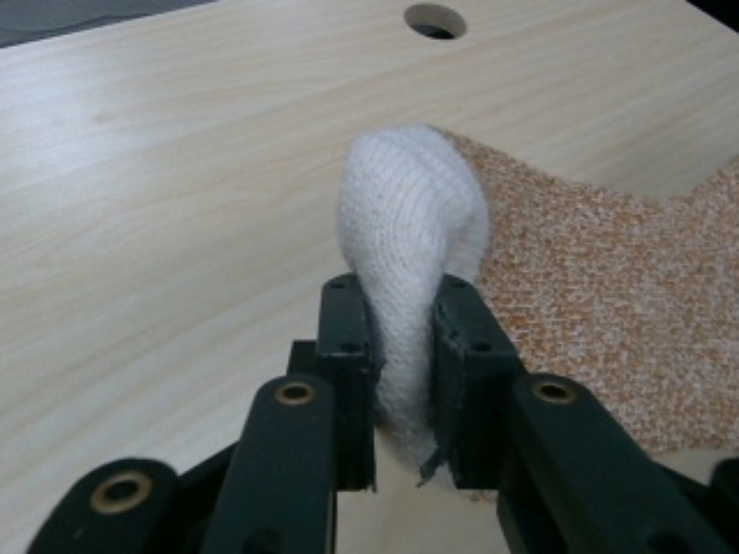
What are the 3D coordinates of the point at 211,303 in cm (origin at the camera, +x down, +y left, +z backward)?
(1.2, 7.3, -22.7)

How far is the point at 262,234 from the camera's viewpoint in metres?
0.25

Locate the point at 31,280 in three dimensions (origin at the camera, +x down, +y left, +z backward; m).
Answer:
(0.002, 0.151, -0.218)

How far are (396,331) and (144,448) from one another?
0.480 feet

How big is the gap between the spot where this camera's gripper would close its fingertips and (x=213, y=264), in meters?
0.15

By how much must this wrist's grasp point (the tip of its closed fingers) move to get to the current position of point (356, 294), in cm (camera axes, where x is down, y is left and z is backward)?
(-0.4, 0.8, 1.7)

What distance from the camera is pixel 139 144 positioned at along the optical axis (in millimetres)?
268

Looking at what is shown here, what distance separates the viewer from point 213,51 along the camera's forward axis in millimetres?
318

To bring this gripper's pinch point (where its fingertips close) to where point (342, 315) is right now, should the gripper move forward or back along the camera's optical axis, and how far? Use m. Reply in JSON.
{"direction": "back", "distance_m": 0.025}

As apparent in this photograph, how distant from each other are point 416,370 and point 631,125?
0.34 m

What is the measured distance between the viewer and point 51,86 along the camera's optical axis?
0.912 feet

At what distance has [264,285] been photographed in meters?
0.24

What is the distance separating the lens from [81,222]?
0.24 meters

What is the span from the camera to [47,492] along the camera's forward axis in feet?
0.58

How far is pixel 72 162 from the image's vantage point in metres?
0.25

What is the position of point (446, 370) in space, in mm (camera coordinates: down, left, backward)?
(15, -13, -83)

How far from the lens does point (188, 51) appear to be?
31.4 cm

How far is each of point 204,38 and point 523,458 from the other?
0.34m

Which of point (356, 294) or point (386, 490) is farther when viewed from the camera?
point (386, 490)

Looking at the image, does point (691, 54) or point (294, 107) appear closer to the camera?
point (294, 107)

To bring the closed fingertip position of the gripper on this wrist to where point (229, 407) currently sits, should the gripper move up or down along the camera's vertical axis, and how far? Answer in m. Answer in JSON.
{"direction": "down", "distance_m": 0.046}

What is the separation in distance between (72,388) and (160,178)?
11.5cm

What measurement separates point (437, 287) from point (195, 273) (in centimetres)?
16.7

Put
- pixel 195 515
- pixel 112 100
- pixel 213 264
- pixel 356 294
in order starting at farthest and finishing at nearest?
pixel 112 100
pixel 213 264
pixel 356 294
pixel 195 515

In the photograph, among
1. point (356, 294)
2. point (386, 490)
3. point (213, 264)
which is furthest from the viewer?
point (213, 264)

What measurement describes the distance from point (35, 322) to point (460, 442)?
0.20 metres

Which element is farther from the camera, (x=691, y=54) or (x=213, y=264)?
(x=691, y=54)
